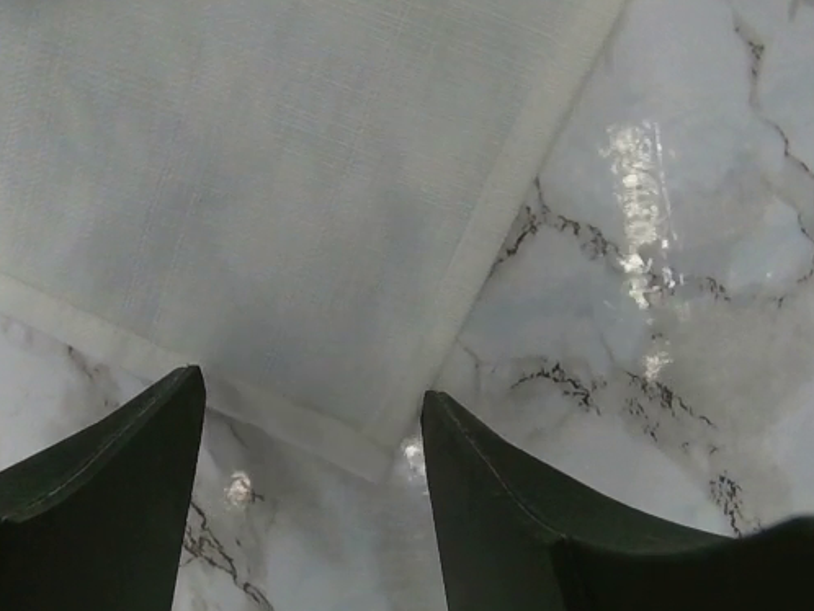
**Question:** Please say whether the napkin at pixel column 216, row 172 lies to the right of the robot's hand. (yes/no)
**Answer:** no

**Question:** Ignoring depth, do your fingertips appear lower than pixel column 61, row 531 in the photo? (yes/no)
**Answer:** no

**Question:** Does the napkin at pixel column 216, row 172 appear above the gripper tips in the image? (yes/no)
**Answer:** yes

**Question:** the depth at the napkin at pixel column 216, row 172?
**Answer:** roughly 14.4 centimeters

